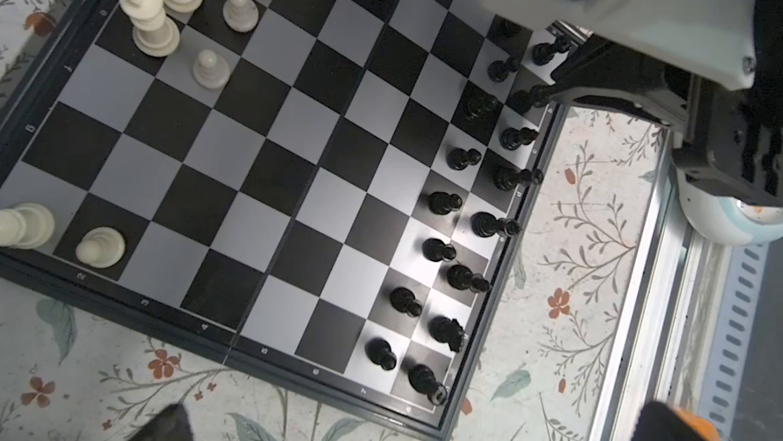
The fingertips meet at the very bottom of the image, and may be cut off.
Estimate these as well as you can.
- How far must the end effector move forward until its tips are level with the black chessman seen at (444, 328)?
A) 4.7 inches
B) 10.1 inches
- A
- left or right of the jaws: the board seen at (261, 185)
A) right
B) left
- B
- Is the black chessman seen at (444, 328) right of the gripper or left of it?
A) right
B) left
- A
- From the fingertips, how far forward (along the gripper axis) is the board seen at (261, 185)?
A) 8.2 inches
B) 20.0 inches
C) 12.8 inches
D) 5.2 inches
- D
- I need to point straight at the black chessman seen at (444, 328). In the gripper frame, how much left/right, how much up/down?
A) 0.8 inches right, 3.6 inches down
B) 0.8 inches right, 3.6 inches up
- A
